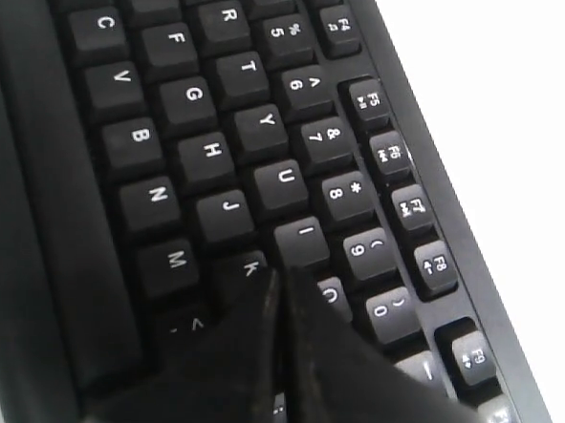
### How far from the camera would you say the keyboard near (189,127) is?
14.1 centimeters.

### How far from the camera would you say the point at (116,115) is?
13.7 centimeters.

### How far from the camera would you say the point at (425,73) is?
18.7 centimeters.

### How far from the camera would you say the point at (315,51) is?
15.8 centimeters.

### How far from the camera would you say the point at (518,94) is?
19.5 centimeters.

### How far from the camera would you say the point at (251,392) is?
6.2 centimeters.

